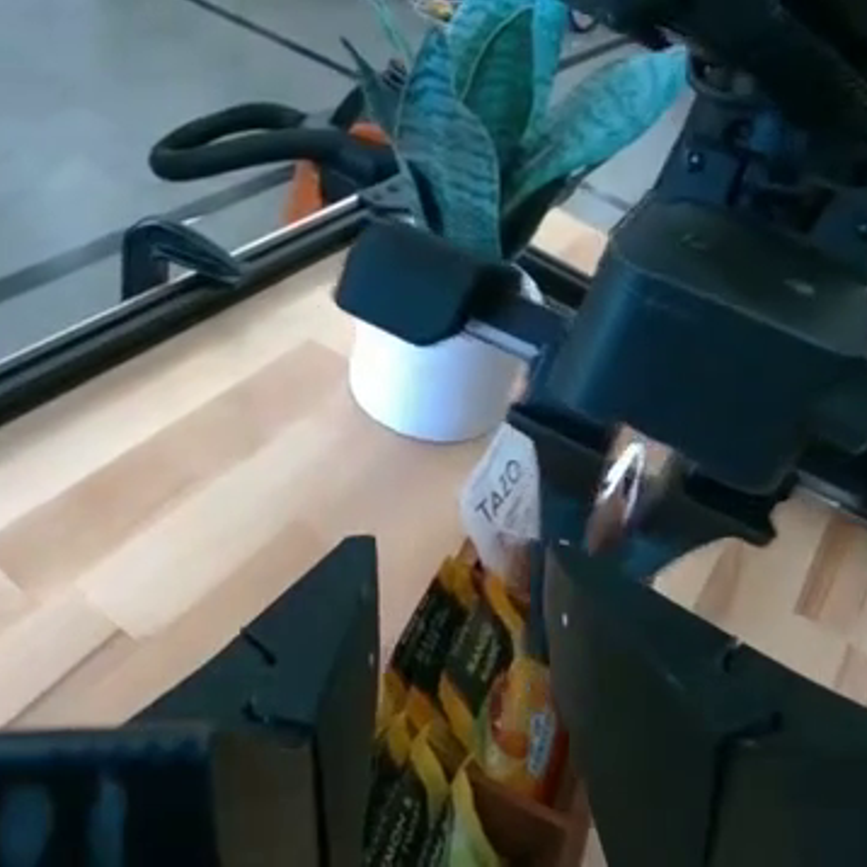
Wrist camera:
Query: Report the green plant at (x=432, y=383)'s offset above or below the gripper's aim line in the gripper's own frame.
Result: down 0.058 meters
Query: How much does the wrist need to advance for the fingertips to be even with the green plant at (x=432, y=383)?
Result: 0.299 meters
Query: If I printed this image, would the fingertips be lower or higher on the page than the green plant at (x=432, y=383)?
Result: lower
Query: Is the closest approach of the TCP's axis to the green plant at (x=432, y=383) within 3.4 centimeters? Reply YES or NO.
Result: NO
